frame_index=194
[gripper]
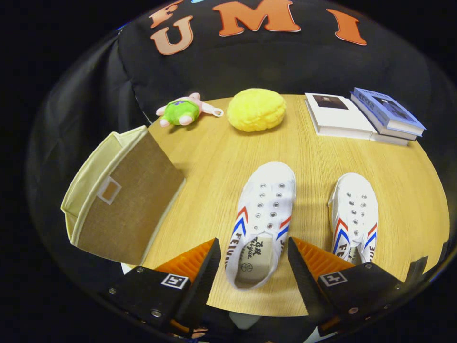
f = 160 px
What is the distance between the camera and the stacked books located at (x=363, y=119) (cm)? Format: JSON {"answer_cm": 30.4}
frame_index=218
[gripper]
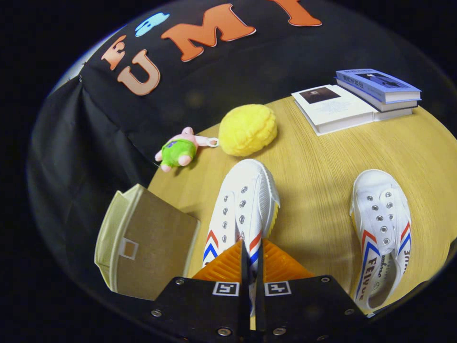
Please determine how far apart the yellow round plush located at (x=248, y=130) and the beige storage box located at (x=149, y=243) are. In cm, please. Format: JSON {"answer_cm": 32.4}
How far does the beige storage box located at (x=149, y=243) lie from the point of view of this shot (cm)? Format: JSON {"answer_cm": 21.4}
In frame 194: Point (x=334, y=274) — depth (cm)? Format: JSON {"answer_cm": 5.4}
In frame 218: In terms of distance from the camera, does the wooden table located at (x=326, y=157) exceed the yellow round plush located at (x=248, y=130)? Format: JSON {"answer": false}
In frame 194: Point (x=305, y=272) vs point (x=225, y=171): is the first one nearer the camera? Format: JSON {"answer": true}
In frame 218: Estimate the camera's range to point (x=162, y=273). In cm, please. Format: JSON {"answer_cm": 20.9}
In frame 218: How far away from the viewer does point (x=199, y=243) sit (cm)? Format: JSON {"answer_cm": 29.9}
